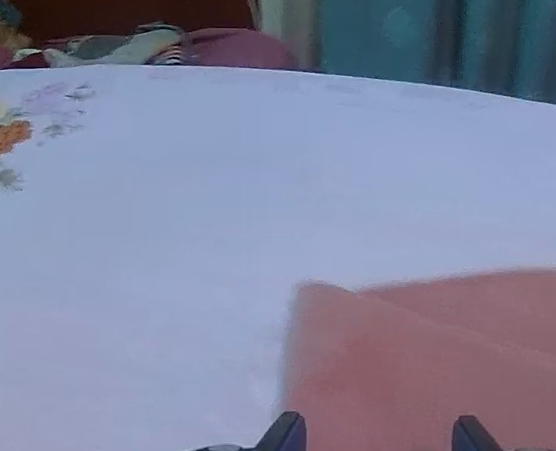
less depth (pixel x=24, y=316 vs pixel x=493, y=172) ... pixel x=24, y=316
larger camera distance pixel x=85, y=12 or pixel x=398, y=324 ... pixel x=85, y=12
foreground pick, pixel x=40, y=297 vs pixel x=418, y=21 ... pixel x=40, y=297
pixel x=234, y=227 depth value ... 30.6 cm
